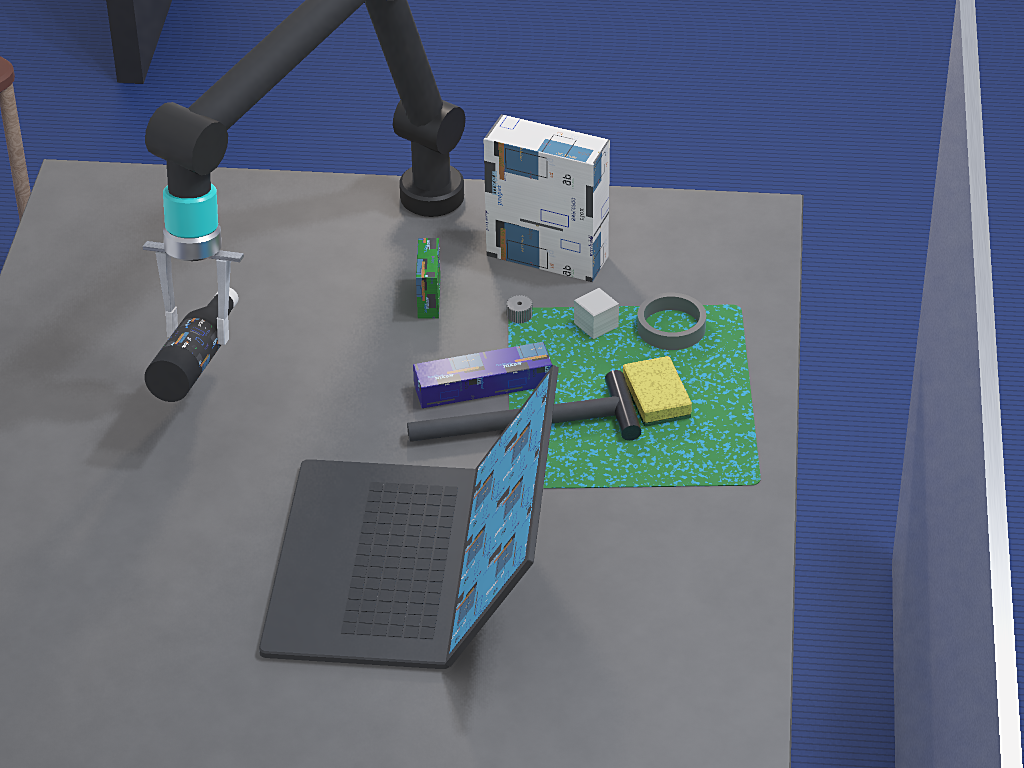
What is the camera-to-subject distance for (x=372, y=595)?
10.630ft

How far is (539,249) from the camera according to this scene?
3.704 metres

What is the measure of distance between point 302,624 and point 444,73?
2.362m

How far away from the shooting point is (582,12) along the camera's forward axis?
5541mm

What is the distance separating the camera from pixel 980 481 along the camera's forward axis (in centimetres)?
292.5

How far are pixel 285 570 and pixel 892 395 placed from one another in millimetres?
1665

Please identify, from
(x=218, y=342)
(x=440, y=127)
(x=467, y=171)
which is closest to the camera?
(x=218, y=342)

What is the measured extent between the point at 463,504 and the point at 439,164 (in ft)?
2.062

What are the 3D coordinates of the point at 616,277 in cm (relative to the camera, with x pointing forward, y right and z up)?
(371.2, 14.5, 14.8)

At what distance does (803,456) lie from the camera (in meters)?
4.522

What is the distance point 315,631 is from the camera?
3198 mm

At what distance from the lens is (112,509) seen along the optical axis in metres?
3.377

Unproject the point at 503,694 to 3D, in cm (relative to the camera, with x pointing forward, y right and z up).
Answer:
(313.4, -1.0, -36.4)

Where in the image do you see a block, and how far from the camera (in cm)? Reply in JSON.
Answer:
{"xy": [596, 313], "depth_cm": 358.4}

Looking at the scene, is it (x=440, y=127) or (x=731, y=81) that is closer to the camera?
(x=440, y=127)

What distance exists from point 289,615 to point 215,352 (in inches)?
16.45

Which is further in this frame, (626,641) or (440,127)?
(440,127)

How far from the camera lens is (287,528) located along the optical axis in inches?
131.12
